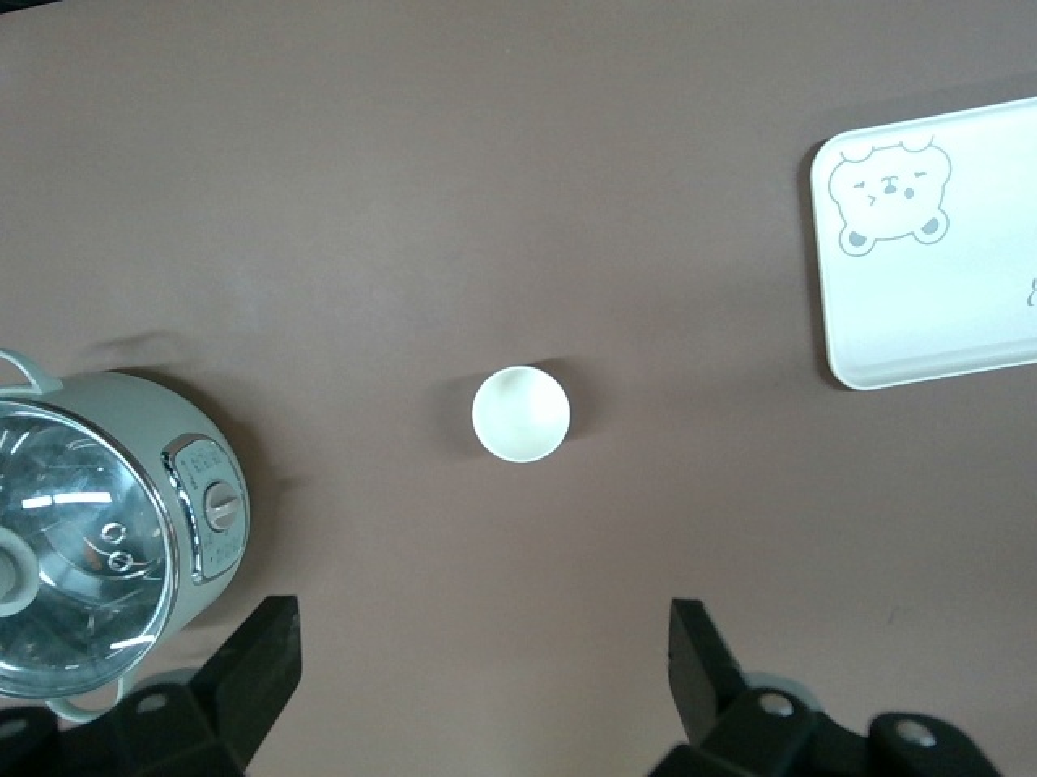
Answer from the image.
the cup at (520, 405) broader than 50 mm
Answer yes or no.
Yes.

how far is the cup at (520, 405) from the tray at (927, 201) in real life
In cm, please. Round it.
Best guess: 39 cm.

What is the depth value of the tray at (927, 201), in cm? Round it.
Looks like 53 cm.

